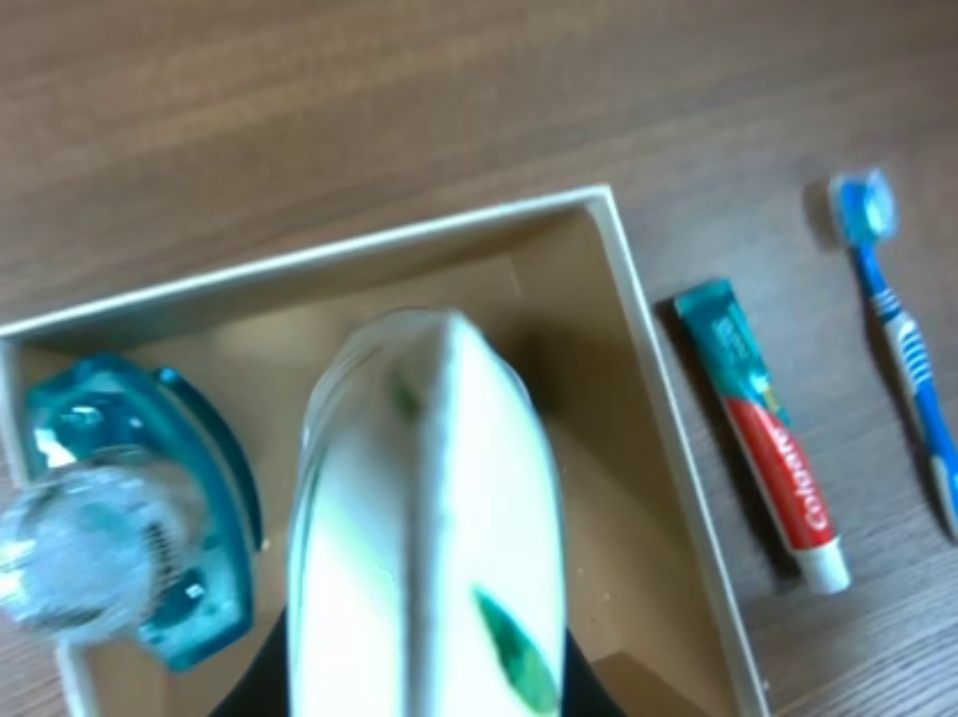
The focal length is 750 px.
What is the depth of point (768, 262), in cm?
35.3
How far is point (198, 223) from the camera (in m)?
0.31
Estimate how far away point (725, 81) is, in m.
0.36
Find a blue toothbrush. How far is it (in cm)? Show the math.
Location: (862, 198)
Edges: (855, 175), (951, 534)
Size in the image = √((951 - 855)² + (534 - 175)²) = 372 px
True size ≈ 17.9 cm
Depth = focal length · true size / size in the image = 750 · 17.9 / 372 = 36.1 cm
